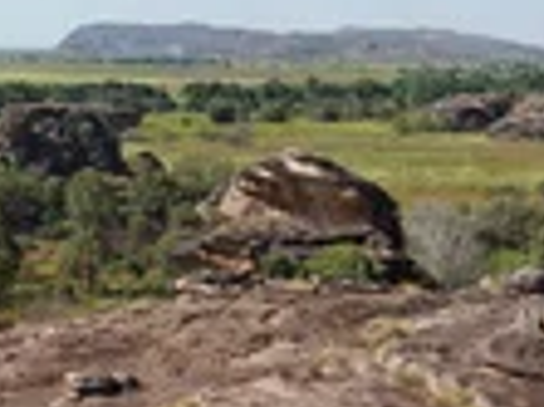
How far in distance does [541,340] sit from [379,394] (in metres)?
4.48

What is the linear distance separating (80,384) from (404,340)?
6970 mm

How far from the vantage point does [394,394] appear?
115 ft

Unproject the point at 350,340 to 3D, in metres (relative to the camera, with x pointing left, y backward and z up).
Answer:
(-1.66, -41.11, -2.89)

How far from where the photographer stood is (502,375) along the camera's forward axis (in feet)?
119

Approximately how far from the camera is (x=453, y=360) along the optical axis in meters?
37.4

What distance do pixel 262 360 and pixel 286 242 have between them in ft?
124

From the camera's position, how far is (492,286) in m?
54.0

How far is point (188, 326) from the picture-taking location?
44.2 m

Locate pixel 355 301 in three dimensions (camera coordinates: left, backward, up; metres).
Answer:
(-2.02, -47.03, -2.36)

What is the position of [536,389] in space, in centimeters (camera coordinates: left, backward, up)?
(-485, -3549, -344)

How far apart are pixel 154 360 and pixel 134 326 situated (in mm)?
4500

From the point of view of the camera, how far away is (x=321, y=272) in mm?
70496

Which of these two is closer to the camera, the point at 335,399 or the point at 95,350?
the point at 335,399

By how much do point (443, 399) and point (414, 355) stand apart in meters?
3.36

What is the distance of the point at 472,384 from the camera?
35.3 meters

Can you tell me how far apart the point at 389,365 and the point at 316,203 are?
4263cm

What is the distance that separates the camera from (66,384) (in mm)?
37815

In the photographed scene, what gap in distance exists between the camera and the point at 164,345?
138ft
